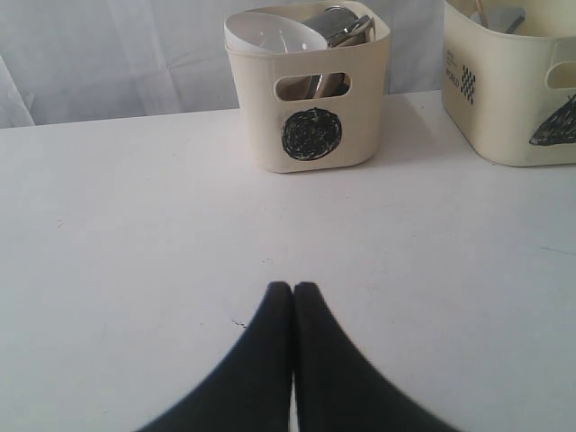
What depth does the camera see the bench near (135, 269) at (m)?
0.436

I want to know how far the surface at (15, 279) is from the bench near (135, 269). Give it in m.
0.117

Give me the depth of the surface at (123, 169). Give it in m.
0.621

